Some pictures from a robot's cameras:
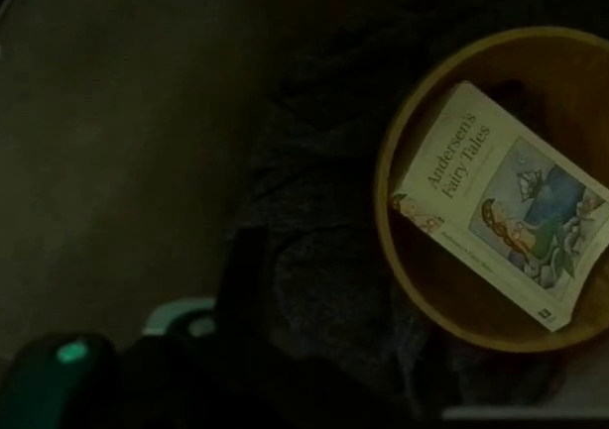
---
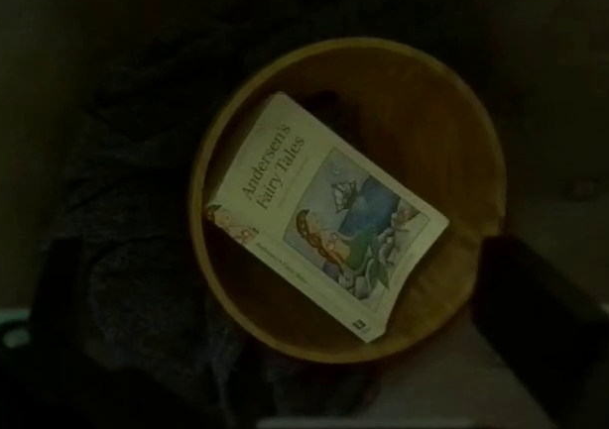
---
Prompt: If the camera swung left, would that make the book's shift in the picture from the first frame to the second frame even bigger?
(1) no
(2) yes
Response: 1

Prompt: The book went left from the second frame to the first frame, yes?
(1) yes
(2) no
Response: 2

